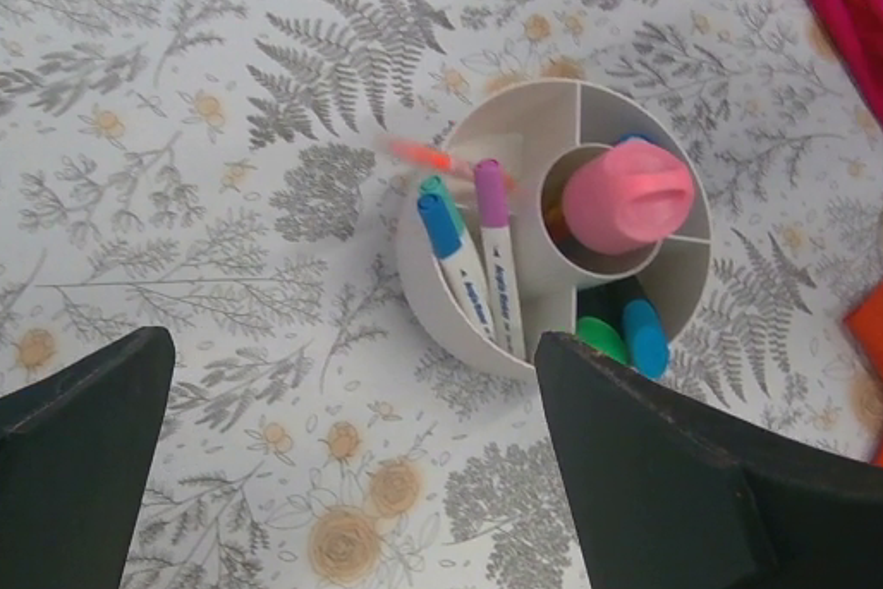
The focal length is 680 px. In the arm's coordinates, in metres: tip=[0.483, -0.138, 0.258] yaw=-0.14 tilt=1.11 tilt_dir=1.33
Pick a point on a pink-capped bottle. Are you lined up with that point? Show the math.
Pink-capped bottle: pixel (631, 198)
Going straight down, the gripper lands at: (275, 389)
Error right in the image ≈ 0.125 m
Error up in the image ≈ 0.069 m
Image right, in the arm's axes = (cos(yaw), sin(yaw)) = (cos(-0.14), sin(-0.14)) = (0.990, -0.140)
Image up, in the arm's axes = (-sin(yaw), cos(yaw)) = (0.140, 0.990)
Move = error right · image right + error up · image up = 0.125 · (0.990, -0.140) + 0.069 · (0.140, 0.990) = (0.133, 0.051) m
Goal = tip + move = (0.483, -0.138) + (0.133, 0.051) = (0.616, -0.087) m
Length of the move = √(0.133² + 0.051²) = 0.142 m
Lined up (within 0.02 m)? 0.142 ≥ 0.02, so no
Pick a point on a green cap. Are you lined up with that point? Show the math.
Green cap: pixel (432, 188)
Going straight down, the gripper lands at: (275, 389)
Error right in the image ≈ 0.058 m
Error up in the image ≈ 0.084 m
Image right, in the arm's axes = (cos(yaw), sin(yaw)) = (cos(-0.14), sin(-0.14)) = (0.990, -0.140)
Image up, in the arm's axes = (-sin(yaw), cos(yaw)) = (0.140, 0.990)
Move = error right · image right + error up · image up = 0.058 · (0.990, -0.140) + 0.084 · (0.140, 0.990) = (0.069, 0.075) m
Goal = tip + move = (0.483, -0.138) + (0.069, 0.075) = (0.552, -0.063) m
Length of the move = √(0.069² + 0.075²) = 0.102 m
Lined up (within 0.02 m)? 0.102 ≥ 0.02, so no
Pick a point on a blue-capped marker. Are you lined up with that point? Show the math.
Blue-capped marker: pixel (459, 261)
Going straight down, the gripper lands at: (275, 389)
Error right in the image ≈ 0.075 m
Error up in the image ≈ 0.055 m
Image right, in the arm's axes = (cos(yaw), sin(yaw)) = (cos(-0.14), sin(-0.14)) = (0.990, -0.140)
Image up, in the arm's axes = (-sin(yaw), cos(yaw)) = (0.140, 0.990)
Move = error right · image right + error up · image up = 0.075 · (0.990, -0.140) + 0.055 · (0.140, 0.990) = (0.082, 0.044) m
Goal = tip + move = (0.483, -0.138) + (0.082, 0.044) = (0.565, -0.094) m
Length of the move = √(0.082² + 0.044²) = 0.093 m
Lined up (within 0.02 m)? 0.093 ≥ 0.02, so no
